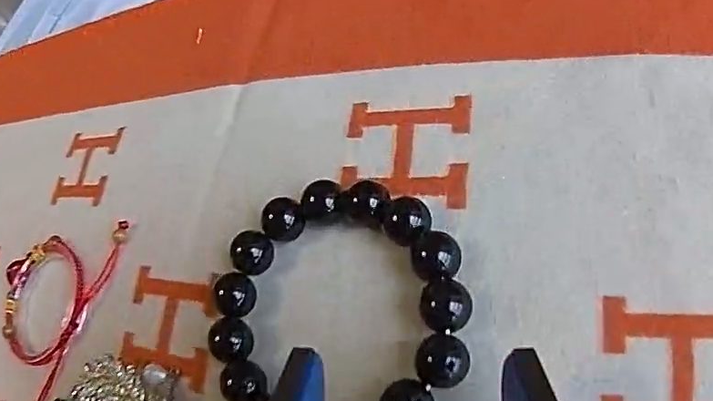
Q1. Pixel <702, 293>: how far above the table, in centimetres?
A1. 0.0 cm.

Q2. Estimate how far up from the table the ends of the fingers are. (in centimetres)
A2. 2.7 cm.

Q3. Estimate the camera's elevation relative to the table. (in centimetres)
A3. 15.4 cm.

